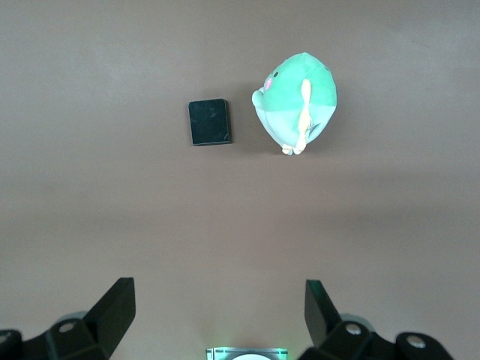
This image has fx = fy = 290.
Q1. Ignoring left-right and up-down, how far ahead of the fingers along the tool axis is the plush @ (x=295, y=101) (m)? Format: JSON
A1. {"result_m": 0.231}

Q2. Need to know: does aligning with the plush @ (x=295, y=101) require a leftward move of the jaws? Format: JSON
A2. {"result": false}

